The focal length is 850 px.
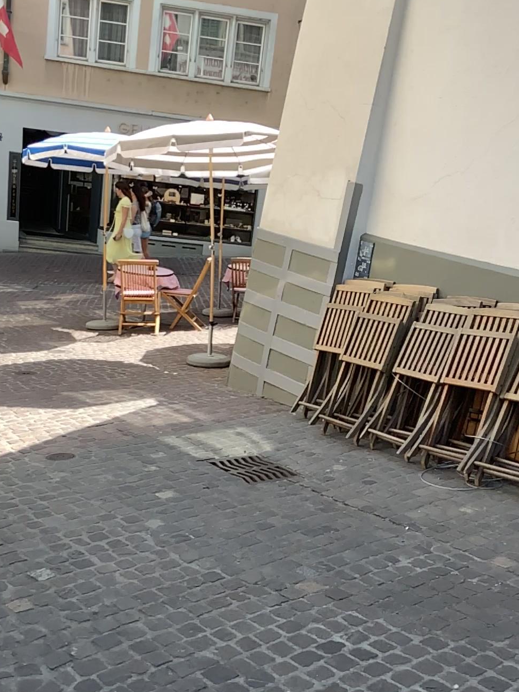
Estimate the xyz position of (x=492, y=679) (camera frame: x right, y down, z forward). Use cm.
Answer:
(76, 108, 273)

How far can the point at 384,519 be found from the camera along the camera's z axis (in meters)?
4.23

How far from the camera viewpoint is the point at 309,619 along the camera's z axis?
10.3ft

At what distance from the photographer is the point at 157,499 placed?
4417 millimetres

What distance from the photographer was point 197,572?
11.7 ft

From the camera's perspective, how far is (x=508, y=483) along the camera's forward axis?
4.81m

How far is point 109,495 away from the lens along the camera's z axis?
175 inches

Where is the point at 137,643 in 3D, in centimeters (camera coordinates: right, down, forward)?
(-43, 104, 294)

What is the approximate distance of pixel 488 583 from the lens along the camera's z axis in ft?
11.5

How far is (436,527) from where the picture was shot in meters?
4.14

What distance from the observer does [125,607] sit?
3211 mm
